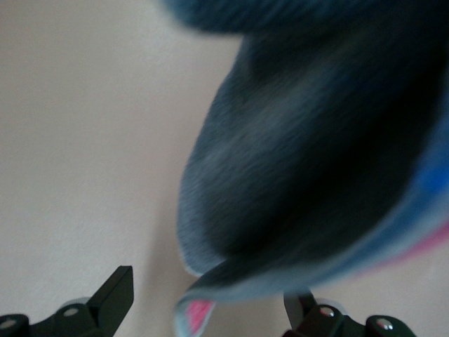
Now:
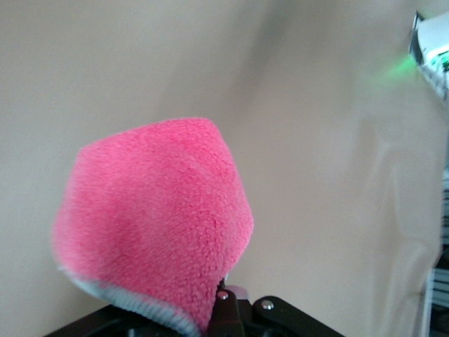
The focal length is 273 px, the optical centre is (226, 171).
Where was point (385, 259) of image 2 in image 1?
out of view
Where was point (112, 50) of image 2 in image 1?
[59, 224]
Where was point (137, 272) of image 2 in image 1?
moved
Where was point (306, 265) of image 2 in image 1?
out of view
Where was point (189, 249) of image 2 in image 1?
moved
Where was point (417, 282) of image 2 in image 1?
out of view
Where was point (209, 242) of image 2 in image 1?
moved
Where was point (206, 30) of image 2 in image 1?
[168, 144]
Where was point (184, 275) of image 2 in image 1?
moved
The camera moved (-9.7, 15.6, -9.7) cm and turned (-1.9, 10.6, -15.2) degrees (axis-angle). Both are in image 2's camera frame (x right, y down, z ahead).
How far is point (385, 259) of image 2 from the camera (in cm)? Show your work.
Match in image 1: out of view, so can't triangulate
Depth by eye ≈ 59.3 cm
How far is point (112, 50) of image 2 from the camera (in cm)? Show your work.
Match in image 1: (59, 224)
Lens distortion: small
Without the rotation = (59, 224) rotated by (1.9, -10.6, 15.2) degrees = (-28, 162)
Parallax in x = -28 - 112 = -140 px
Pixels from centre = -28 - 226 = -254 px
Depth = (focal length × move right - pixels from centre × move ahead) / parallax = (273 × (-9.7) - (-254) × (-9.7)) / (-140) = (-2648.1 - 2463.8) / (-140) = -5111.9 / (-140) = 36.5 cm
